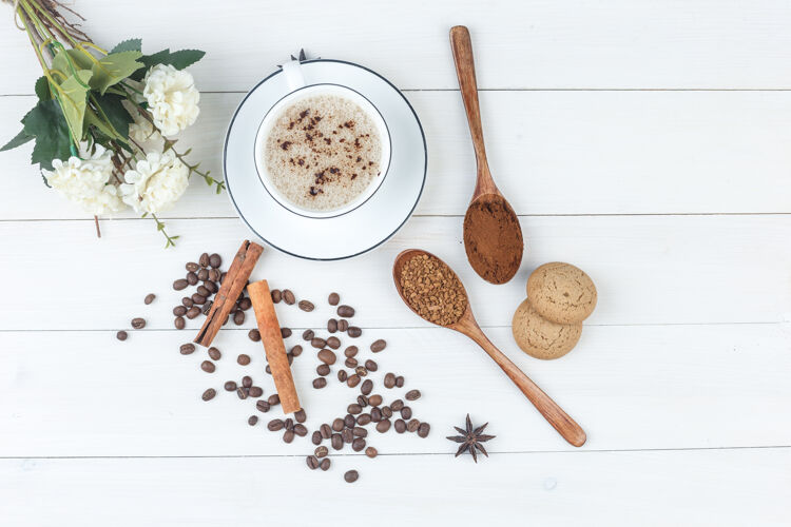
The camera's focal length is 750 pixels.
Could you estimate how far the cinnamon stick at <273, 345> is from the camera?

The camera is separated from the cinnamon stick at <273, 345> by 22.3 in.

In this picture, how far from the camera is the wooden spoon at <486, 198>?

The camera's distance to the wooden spoon at <486, 198> comes out to 22.2 in.

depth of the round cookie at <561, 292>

The round cookie at <561, 292> appears at a camera distance of 21.3 in.

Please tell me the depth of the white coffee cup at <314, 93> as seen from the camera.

From where the picture was taken, the white coffee cup at <314, 93> is about 20.3 in away.

